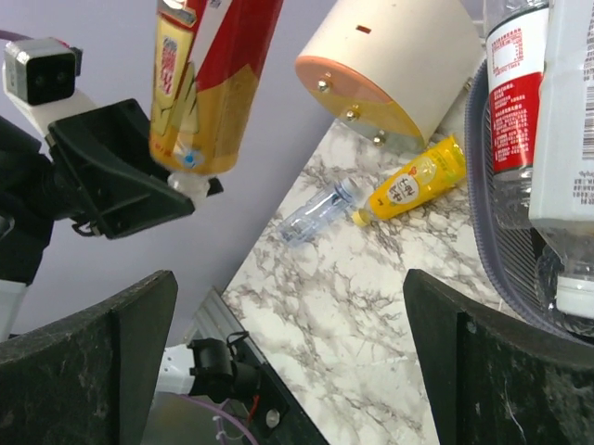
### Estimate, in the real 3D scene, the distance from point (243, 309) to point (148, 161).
I get 55.9 cm.

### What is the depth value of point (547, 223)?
17.3 cm.

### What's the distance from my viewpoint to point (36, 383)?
7.2 cm, roughly.

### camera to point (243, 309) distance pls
Roughly 85.2 cm from the viewpoint.

